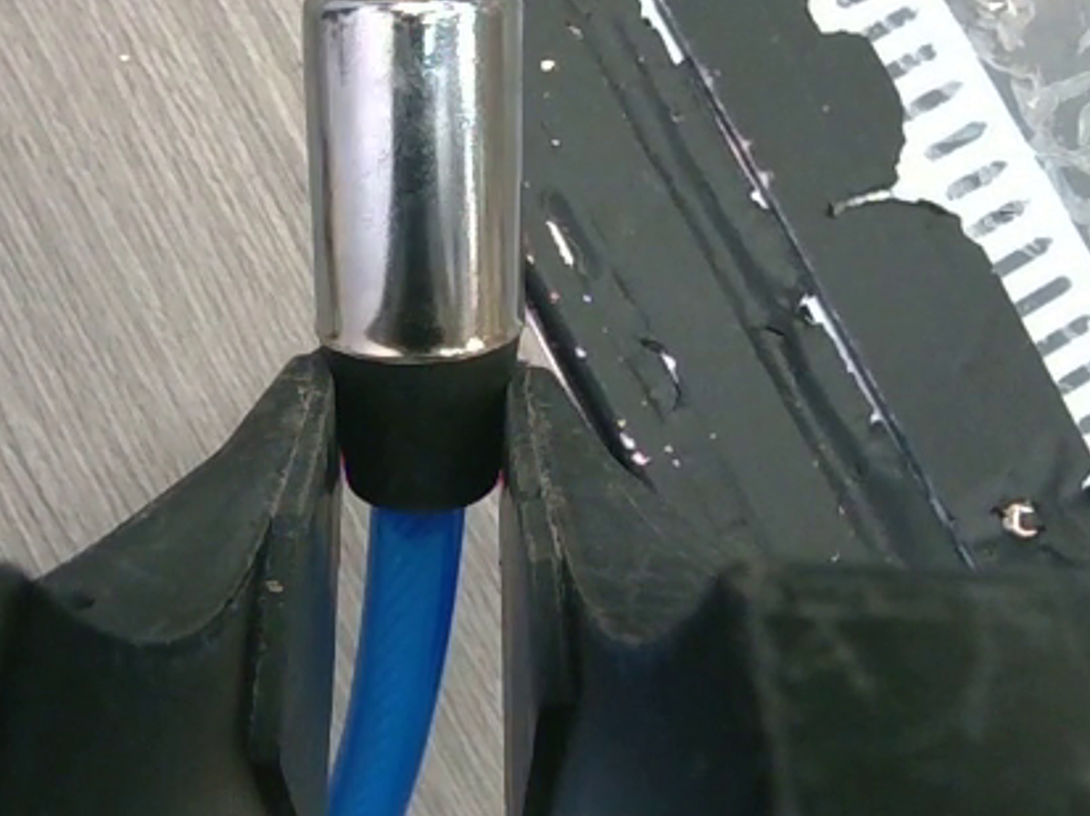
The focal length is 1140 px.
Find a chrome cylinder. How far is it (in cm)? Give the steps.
Location: (407, 48)
Edges: (310, 175), (518, 175)
Span in pixels = 518 − 310 = 208 px
Physical span ≈ 2.3 cm
Distance = focal length × physical span / span in pixels = 1140 × 2.3 / 208 = 12.6 cm
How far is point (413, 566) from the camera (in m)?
0.139
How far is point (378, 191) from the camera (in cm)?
12.0
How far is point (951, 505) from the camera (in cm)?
27.3
